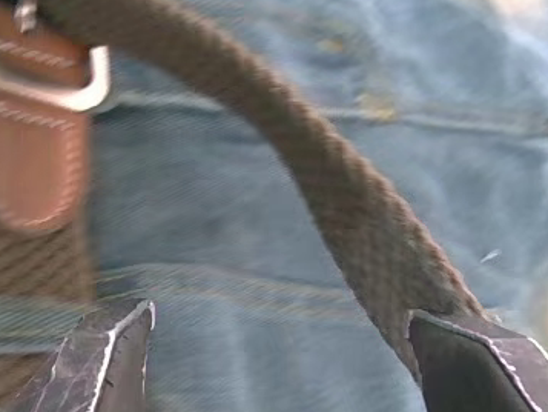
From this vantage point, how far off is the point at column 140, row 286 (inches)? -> 6.6 inches.
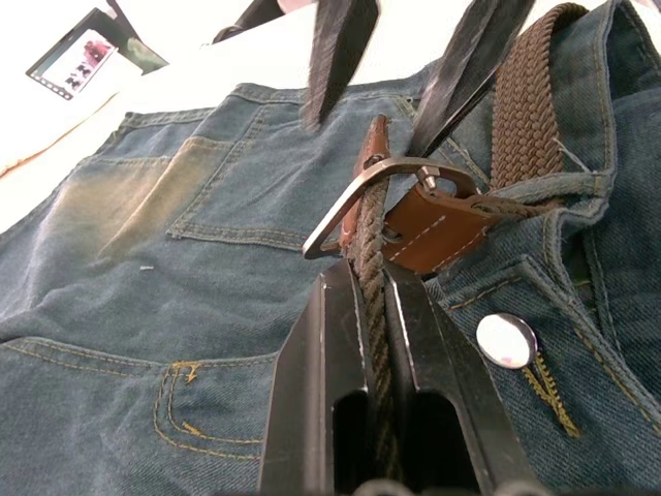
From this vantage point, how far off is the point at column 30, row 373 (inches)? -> 8.1 inches.
